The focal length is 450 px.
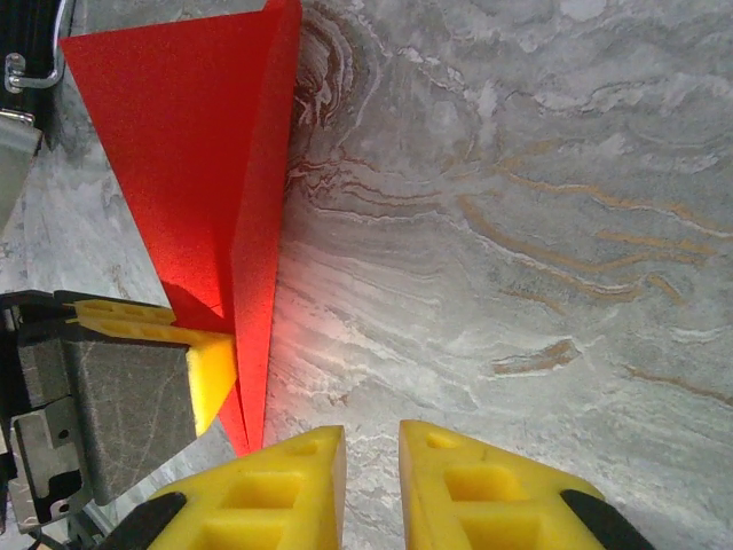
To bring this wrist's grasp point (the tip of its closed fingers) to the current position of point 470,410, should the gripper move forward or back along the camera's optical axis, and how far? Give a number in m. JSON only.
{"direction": "forward", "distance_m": 0.040}

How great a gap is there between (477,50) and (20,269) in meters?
0.678

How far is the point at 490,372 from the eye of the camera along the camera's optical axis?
0.128 metres

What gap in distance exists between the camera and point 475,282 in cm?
12.9

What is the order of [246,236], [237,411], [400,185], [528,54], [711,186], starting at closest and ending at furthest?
[711,186] → [528,54] → [400,185] → [246,236] → [237,411]

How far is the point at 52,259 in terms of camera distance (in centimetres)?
46.6

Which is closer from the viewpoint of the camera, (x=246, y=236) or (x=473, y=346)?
(x=473, y=346)

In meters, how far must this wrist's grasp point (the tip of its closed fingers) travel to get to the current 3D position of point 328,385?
0.085

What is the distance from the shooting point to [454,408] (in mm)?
137

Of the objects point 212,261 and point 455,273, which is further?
point 212,261

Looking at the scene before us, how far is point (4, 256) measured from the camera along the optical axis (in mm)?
577

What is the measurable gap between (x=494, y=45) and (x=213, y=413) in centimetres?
15.3

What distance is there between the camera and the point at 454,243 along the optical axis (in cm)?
13.3

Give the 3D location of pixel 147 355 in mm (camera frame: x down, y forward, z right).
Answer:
(26, 143, -71)

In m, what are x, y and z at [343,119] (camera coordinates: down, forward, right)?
(-0.056, 0.161, -0.009)

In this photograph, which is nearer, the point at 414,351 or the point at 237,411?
the point at 414,351

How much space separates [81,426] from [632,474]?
6.19 inches

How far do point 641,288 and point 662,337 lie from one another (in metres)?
0.012

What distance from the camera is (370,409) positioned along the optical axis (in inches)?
6.35

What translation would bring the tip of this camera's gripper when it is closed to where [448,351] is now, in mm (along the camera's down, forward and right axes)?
(-12, 44, 23)

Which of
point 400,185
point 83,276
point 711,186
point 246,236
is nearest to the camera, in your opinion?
point 711,186

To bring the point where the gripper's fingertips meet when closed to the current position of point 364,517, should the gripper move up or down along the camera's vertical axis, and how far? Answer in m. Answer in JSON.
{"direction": "down", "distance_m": 0.055}

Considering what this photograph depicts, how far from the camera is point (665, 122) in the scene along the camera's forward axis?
0.095 metres

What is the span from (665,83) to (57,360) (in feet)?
0.576

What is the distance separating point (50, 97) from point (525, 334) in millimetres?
484

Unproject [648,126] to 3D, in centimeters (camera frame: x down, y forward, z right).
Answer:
(-3.3, 9.8, 6.2)

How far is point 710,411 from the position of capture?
0.093 meters
